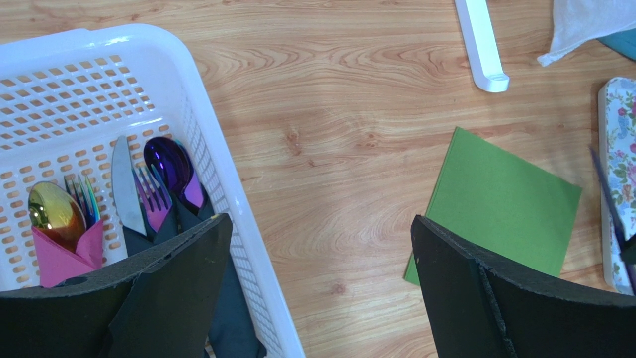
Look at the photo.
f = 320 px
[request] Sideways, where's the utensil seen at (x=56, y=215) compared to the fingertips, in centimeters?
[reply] About 23.4 centimeters left.
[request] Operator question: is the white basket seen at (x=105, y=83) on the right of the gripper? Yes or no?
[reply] No.
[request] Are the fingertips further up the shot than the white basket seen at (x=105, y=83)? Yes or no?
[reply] No.
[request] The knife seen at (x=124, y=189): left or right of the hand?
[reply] I'm going with left.
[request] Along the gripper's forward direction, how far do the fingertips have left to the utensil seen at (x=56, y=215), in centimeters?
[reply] 7.4 centimeters from the fingertips.
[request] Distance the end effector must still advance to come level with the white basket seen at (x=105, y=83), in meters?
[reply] Estimated 0.152 meters.
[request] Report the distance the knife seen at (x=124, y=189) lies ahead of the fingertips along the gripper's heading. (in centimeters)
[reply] The knife seen at (x=124, y=189): 11.1 centimeters.
